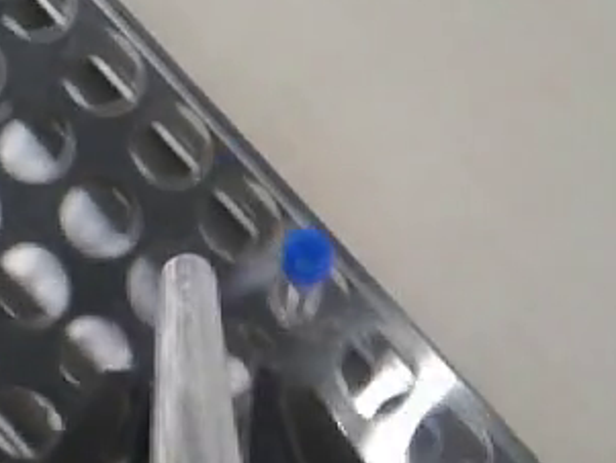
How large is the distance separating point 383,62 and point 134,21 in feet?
0.409

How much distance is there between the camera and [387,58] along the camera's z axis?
36.7cm

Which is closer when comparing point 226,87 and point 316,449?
point 316,449

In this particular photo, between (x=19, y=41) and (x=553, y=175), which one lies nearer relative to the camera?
(x=19, y=41)

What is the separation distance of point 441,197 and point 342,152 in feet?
0.126

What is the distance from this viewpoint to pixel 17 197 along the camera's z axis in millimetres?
256

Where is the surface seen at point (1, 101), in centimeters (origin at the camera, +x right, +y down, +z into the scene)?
(-8.0, -3.4, 25.8)

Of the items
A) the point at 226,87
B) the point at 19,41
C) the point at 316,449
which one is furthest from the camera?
the point at 226,87

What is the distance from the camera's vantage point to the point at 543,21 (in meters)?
0.377

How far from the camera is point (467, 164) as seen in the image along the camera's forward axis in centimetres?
36.9

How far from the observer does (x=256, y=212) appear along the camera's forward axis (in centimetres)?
26.4

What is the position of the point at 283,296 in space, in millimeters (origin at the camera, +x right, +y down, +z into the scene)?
(-6, 17, 264)

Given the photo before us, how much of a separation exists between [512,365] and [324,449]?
277 millimetres

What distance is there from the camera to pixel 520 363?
1.200 ft

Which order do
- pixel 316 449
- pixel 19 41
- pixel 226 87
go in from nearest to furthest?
pixel 316 449 < pixel 19 41 < pixel 226 87

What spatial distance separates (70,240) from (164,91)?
4.7 cm

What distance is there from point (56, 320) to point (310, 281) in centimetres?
6.6

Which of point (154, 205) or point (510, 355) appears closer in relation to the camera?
point (154, 205)

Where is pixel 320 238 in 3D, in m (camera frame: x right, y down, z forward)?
(0.003, 0.002, 0.256)

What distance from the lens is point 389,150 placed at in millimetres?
364

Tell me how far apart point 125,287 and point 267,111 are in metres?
0.119

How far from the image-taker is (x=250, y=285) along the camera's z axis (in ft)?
0.864

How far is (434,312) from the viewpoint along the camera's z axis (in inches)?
14.25
